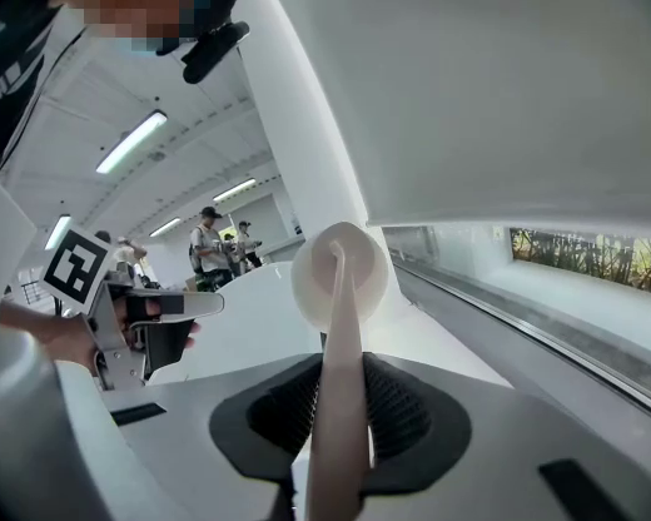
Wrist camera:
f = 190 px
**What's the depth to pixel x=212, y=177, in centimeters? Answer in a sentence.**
The distance from the camera to pixel x=212, y=177 is 405.0 centimeters.

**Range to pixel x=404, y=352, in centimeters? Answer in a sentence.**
The estimated depth of pixel x=404, y=352 from the camera is 40.5 centimeters.

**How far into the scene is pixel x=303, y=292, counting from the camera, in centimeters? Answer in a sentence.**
The camera is separated from pixel x=303, y=292 by 16.1 centimeters.

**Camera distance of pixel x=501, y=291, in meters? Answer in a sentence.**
The estimated depth of pixel x=501, y=291 from the camera is 0.356 meters.

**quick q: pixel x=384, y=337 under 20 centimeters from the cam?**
no

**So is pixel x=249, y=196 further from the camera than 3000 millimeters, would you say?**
yes

